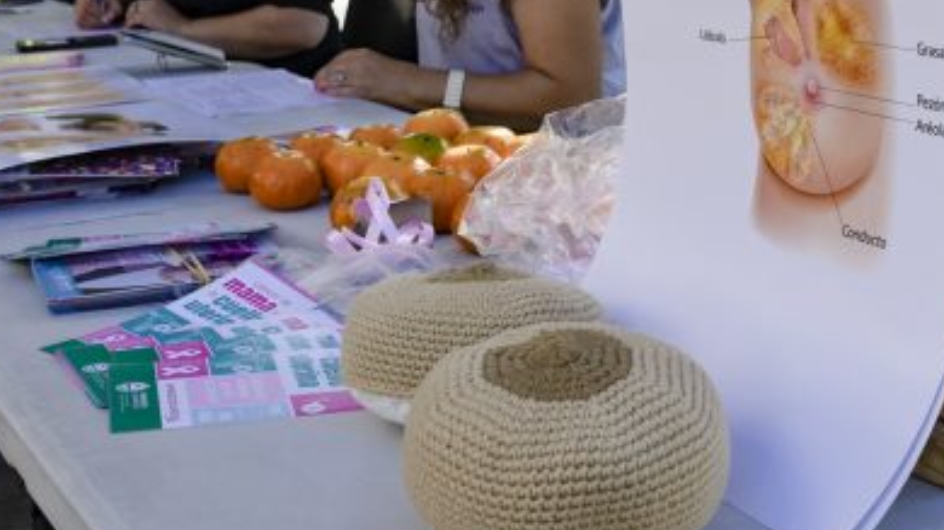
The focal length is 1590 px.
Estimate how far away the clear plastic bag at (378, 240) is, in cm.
168.9
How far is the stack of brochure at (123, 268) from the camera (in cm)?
170.7
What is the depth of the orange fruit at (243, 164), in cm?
207.2
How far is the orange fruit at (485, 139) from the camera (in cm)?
204.3
